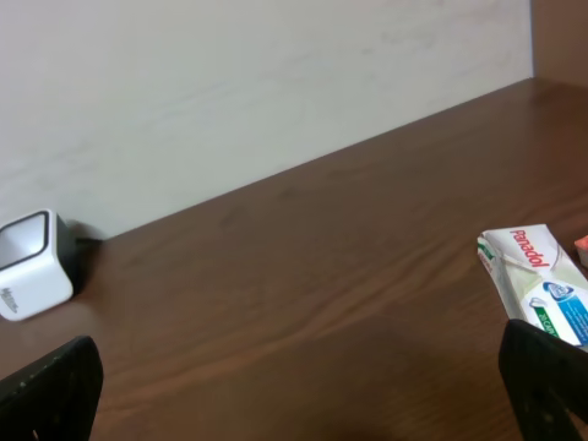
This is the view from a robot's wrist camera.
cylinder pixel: Not in this picture
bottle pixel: Not visible
pale wall position in the image: [208, 86]
